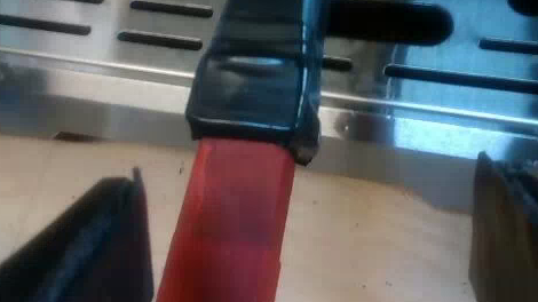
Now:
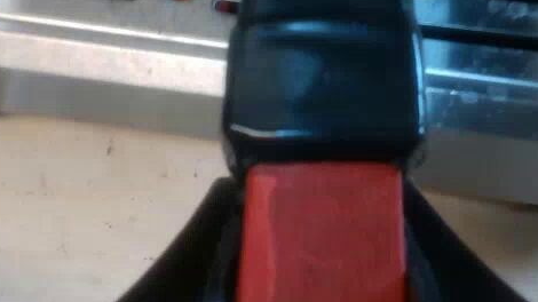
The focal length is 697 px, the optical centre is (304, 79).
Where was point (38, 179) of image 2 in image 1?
hidden
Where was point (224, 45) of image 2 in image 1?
hidden
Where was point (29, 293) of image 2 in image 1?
hidden
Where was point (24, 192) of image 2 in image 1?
hidden
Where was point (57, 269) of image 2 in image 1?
hidden
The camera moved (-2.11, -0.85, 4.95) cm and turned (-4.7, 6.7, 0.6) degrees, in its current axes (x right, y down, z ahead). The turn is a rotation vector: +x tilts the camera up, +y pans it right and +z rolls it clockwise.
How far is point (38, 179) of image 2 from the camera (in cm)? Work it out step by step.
In image 1: hidden, so can't triangulate
Depth ≈ 25.8 cm
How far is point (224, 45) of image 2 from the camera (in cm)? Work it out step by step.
In image 1: hidden, so can't triangulate
Depth ≈ 21.4 cm
